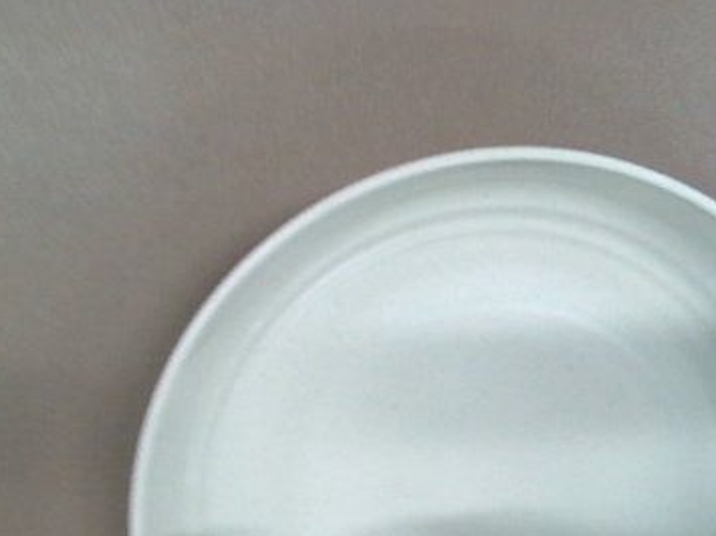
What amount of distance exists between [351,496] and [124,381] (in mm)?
71

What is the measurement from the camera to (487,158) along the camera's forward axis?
0.19 m

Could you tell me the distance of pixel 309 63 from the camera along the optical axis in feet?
0.70

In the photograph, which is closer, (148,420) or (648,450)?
(148,420)

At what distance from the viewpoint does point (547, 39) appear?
0.707 ft

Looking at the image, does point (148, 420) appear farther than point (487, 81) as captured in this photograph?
No

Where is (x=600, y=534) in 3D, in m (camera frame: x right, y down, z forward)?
(0.071, 0.078, 0.217)

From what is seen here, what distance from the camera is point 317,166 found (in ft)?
0.71

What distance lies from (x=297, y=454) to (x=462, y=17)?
12.6cm

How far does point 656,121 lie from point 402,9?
2.99 inches

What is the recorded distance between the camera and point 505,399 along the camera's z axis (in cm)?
21.5

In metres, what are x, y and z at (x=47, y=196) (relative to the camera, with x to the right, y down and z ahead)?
(-0.083, -0.019, 0.216)

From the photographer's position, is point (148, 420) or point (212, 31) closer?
point (148, 420)

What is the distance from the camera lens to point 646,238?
20.3 centimetres

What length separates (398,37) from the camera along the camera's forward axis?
0.706 ft

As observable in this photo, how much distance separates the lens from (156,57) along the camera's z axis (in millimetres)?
214

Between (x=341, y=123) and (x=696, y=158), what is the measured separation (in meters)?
0.10

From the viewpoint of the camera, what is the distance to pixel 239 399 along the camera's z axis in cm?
20.8

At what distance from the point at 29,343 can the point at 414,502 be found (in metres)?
0.12

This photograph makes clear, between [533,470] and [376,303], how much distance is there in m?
0.07

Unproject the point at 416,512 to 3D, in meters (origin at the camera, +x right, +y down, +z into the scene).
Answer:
(0.017, 0.070, 0.215)
